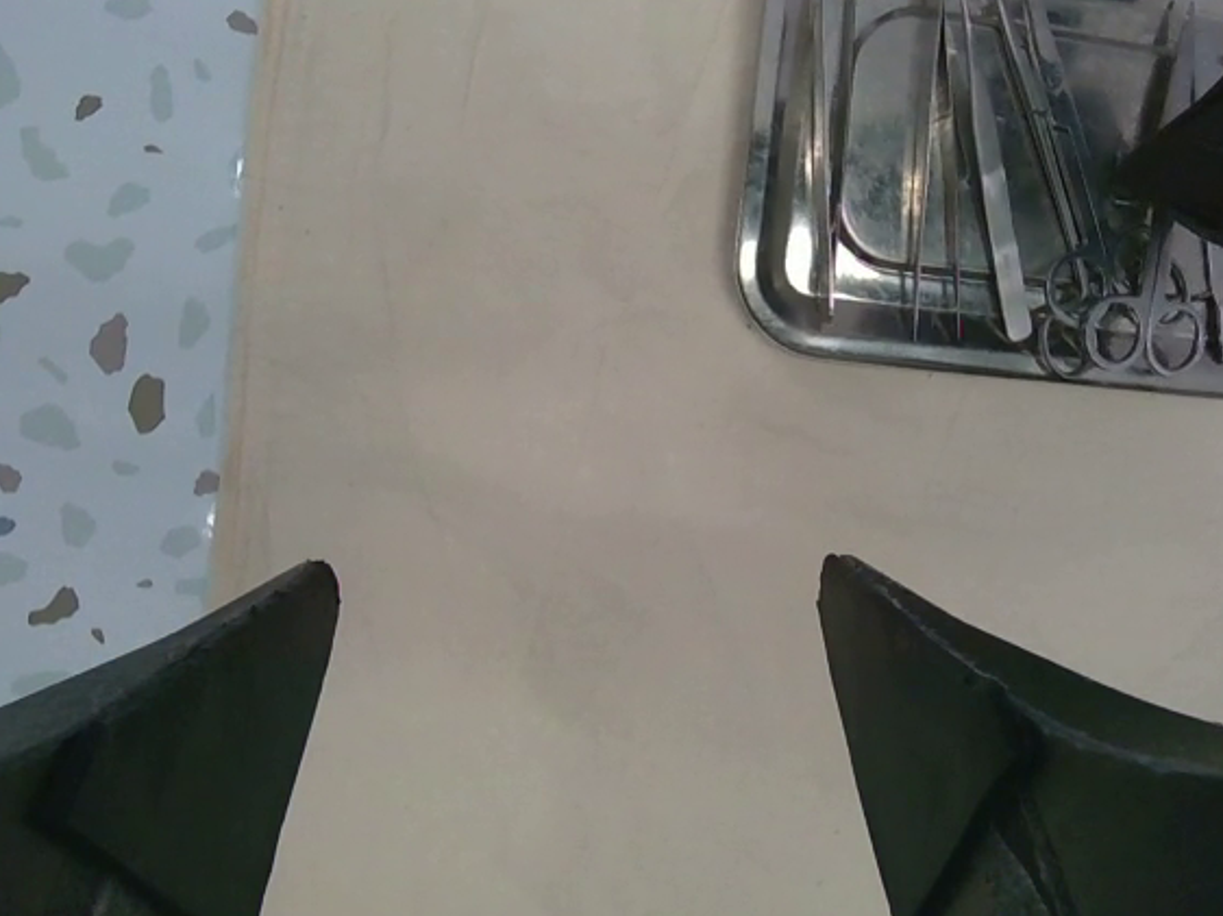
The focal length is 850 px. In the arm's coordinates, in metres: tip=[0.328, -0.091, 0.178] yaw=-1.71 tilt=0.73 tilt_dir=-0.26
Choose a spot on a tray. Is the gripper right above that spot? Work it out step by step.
Tray: at (754, 273)
Where the gripper would land: (550, 443)
Offset right in the picture ≈ 0.074 m
Offset up in the picture ≈ 0.063 m
Picture right, in the arm's axes = (cos(yaw), sin(yaw)) = (cos(-1.71), sin(-1.71)) = (-0.139, -0.990)
Picture up, in the arm's axes = (-sin(yaw), cos(yaw)) = (0.990, -0.139)
Move = offset right × picture right + offset up × picture up = 0.074 × (-0.139, -0.990) + 0.063 × (0.990, -0.139) = (0.052, -0.082) m
New position = tip + move = (0.328, -0.091) + (0.052, -0.082) = (0.380, -0.173) m
Length of the move = √(0.052² + (-0.082)²) = 0.097 m
Lined up (within 0.02 m)? 0.097 ≥ 0.02, so no
